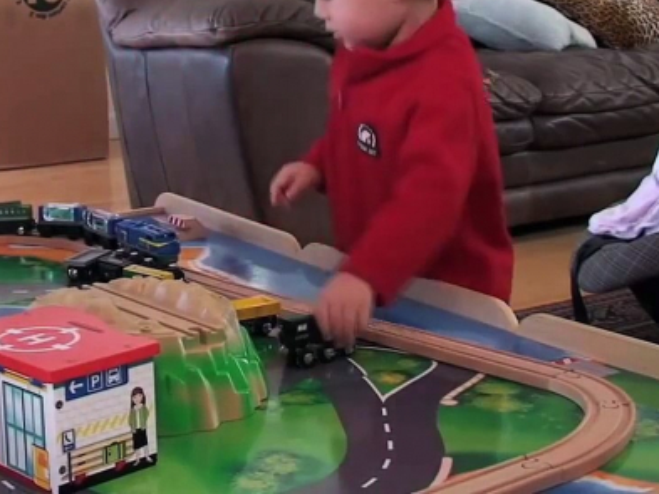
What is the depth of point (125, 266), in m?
1.229
